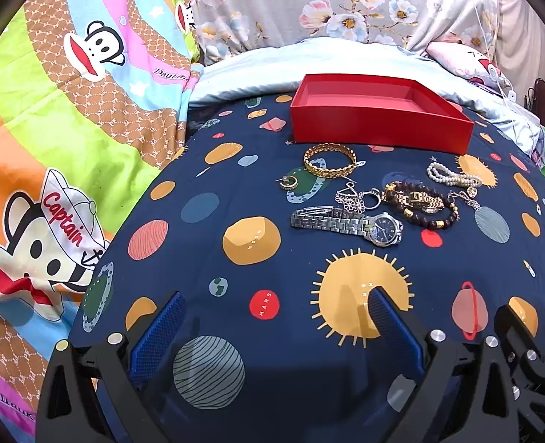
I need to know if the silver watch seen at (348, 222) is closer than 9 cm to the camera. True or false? false
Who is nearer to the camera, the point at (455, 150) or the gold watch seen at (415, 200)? the gold watch seen at (415, 200)
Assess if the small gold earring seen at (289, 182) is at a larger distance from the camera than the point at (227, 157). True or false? false
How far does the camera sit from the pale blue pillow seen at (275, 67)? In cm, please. approx. 53.3 cm
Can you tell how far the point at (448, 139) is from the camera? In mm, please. approx. 202 mm
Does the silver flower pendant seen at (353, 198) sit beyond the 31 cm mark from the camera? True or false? false
